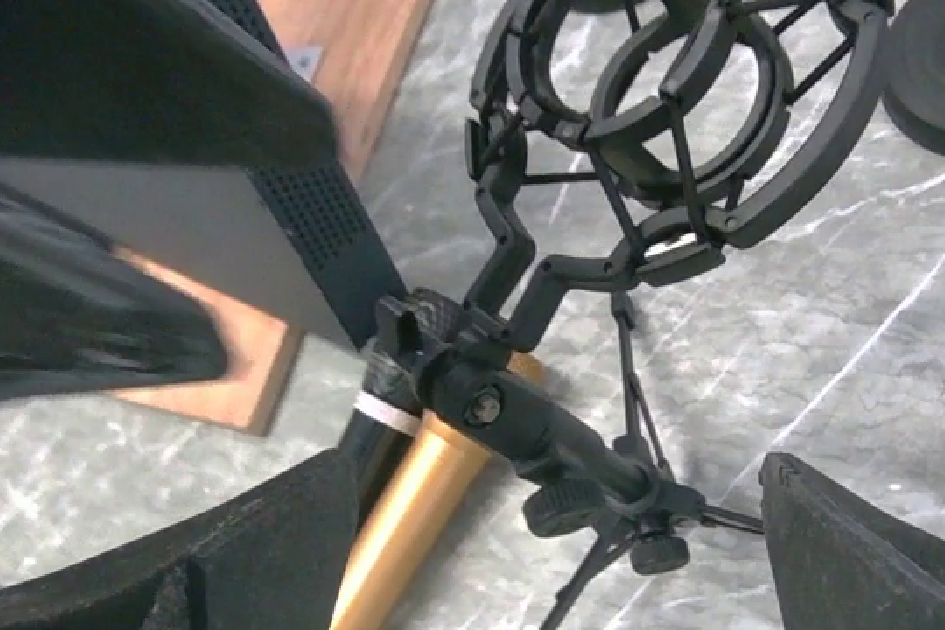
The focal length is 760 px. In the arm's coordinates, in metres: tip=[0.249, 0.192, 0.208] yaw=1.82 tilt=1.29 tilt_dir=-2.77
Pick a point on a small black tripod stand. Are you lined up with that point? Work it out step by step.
Small black tripod stand: pixel (546, 436)
Going straight down, the gripper lands at: (754, 582)
Offset right in the image: about -0.019 m
Offset up in the image: about 0.019 m
Image right, in the arm's axes = (cos(yaw), sin(yaw)) = (cos(1.82), sin(1.82)) = (-0.247, 0.969)
Image up, in the arm's axes = (-sin(yaw), cos(yaw)) = (-0.969, -0.247)
Move = offset right * image right + offset up * image up = -0.019 * (-0.247, 0.969) + 0.019 * (-0.969, -0.247) = (-0.014, -0.023) m
Goal = tip + move = (0.249, 0.192) + (-0.014, -0.023) = (0.235, 0.169) m
Length of the move = sqrt((-0.014)^2 + (-0.023)^2) = 0.027 m
Lined up (within 0.02 m)? 0.027 >= 0.02, so no
